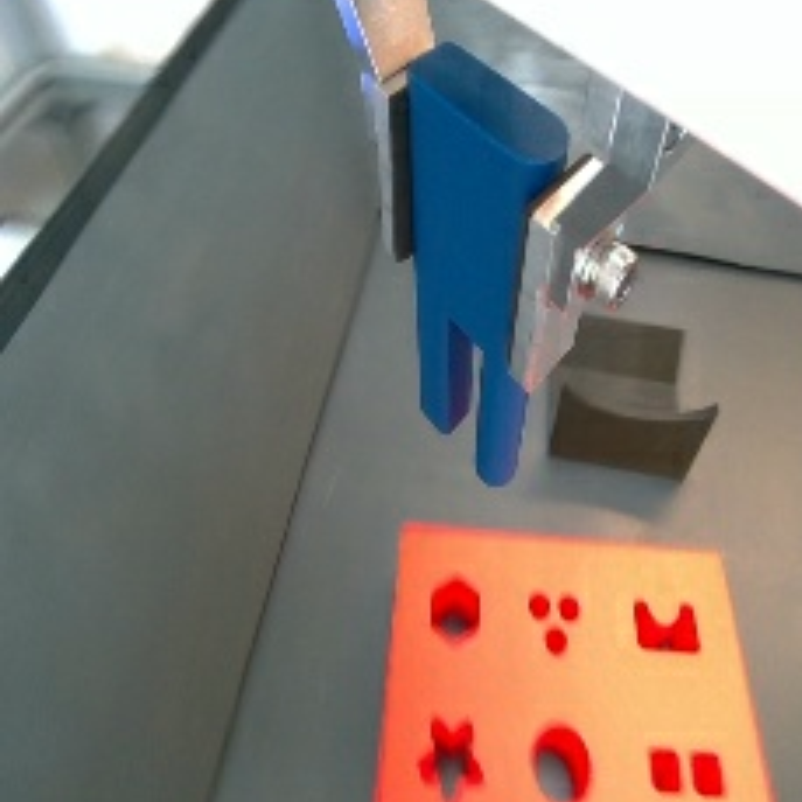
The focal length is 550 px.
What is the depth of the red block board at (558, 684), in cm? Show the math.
True size: about 22.6 cm
Endpoints: (390, 684), (744, 684)
Size in pixels = 744 - 390 = 354 px
Distance = focal length * true size / size in pixels = 550 * 22.6 / 354 = 35.1 cm
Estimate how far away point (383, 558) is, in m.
0.440
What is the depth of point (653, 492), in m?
0.472
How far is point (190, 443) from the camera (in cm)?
39.6
